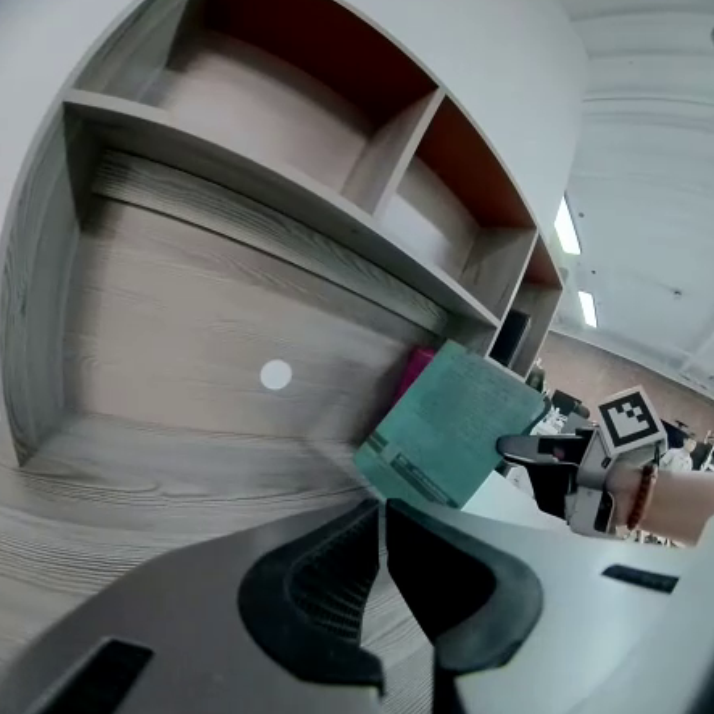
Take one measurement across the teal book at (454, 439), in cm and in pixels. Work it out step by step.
Physical size ≈ 16.7 cm
Edge pixels: (403, 397), (491, 470)
Size in pixels = sqrt((491 - 403)^2 + (470 - 397)^2) = 114 px
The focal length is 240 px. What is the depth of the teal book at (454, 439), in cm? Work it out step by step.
Depth = focal length * physical size / size in pixels = 240 * 16.7 / 114 = 35.2 cm
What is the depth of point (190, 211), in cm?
20.3
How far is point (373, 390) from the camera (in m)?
0.491
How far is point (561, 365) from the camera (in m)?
4.230
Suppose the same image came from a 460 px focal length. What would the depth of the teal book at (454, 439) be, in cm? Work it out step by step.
Depth = focal length * physical size / size in pixels = 460 * 16.7 / 114 = 67.4 cm
